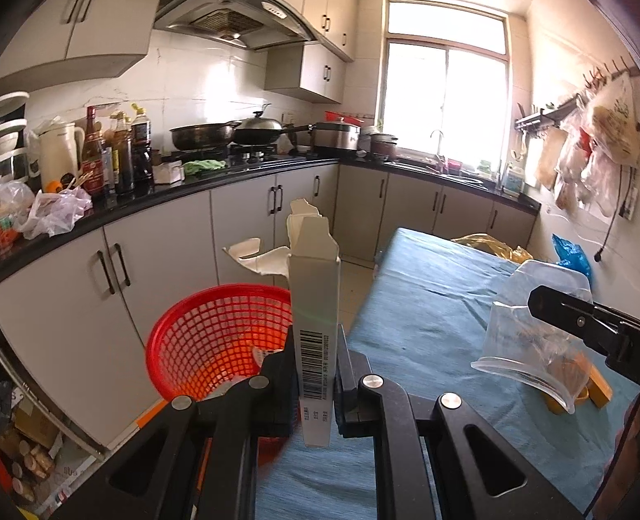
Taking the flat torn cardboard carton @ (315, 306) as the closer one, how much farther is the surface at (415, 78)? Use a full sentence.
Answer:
Along the viewing axis, the surface at (415, 78) lies beyond the flat torn cardboard carton @ (315, 306) by 63.8in.
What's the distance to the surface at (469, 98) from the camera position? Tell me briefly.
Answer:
The surface at (469, 98) lies at roughly 60.7in from the camera.
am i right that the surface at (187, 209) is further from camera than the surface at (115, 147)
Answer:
yes
